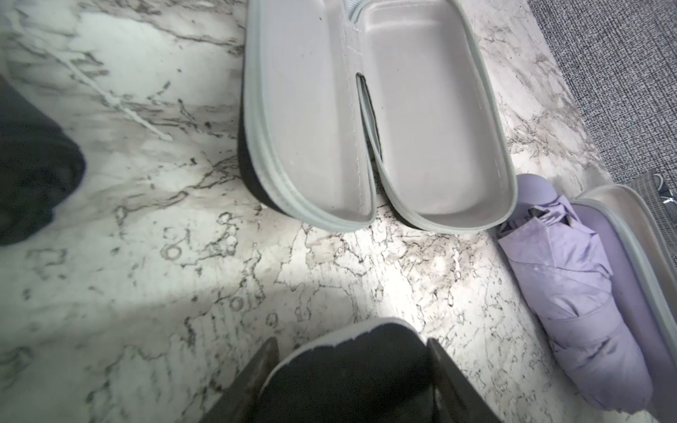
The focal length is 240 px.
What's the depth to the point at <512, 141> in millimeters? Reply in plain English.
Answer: Its depth is about 257 millimetres.
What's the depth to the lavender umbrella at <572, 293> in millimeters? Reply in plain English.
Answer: Its depth is about 163 millimetres.
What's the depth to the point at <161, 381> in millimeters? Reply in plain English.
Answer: Its depth is about 77 millimetres.
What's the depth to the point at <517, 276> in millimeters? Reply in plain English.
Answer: Its depth is about 185 millimetres.
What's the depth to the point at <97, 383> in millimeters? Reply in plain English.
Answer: Its depth is about 71 millimetres.
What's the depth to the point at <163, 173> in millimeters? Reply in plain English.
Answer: Its depth is about 94 millimetres.
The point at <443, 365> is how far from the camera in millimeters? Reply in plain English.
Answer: That's 74 millimetres.
